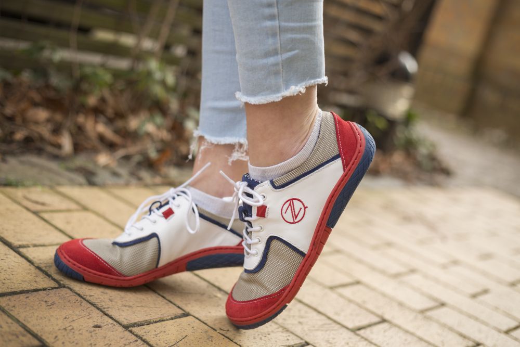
**Question:** please estimate depth for the red sole trim at (313,247)
(A) 818 millimetres (B) 481 millimetres
**Answer:** (A) 818 millimetres

**Question:** In this picture, how far from the camera is the point at (125,259)?
(A) 848 millimetres (B) 1409 millimetres (C) 511 millimetres
**Answer:** (A) 848 millimetres

**Question:** How far from the camera would you say the white sneaker at (294,220) is?
(A) 816 millimetres (B) 480 millimetres
**Answer:** (A) 816 millimetres

**Question:** Find the distance between the point at (297,61) and the camera.
(A) 1529 millimetres (B) 769 millimetres
**Answer:** (B) 769 millimetres

**Question:** Is the white shoelace at (172,203) less than 2000 millimetres away from where the picture was taken?
(A) No (B) Yes
**Answer:** (B) Yes

**Question:** Where along the depth axis is the red suede toe cap at (85,258), counting from the camera?
(A) 834 millimetres (B) 1694 millimetres
**Answer:** (A) 834 millimetres

**Question:** If I'm looking through this camera, how far away is the white ankle sock at (290,161)?
(A) 378 millimetres (B) 810 millimetres (C) 553 millimetres
**Answer:** (B) 810 millimetres

